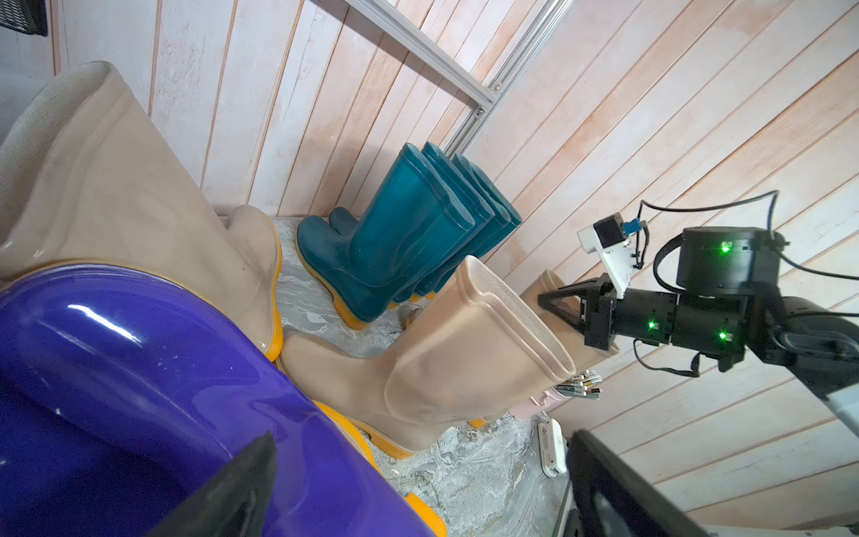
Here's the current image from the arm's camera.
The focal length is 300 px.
With only the camera's flash as light, would the beige boot at (103,198) receive more flash light than the glossy dark-teal rubber boot at (371,262)?
A. yes
B. no
A
Camera's view: is rightward or leftward the way to push the glossy dark-teal rubber boot at (371,262) so it ends up touching the beige boot at (103,198)?
A. rightward
B. leftward
B
Seen from the wrist camera, should the robot steer its gripper left or right to approach the beige boot at (103,198)?
A. right
B. left
B
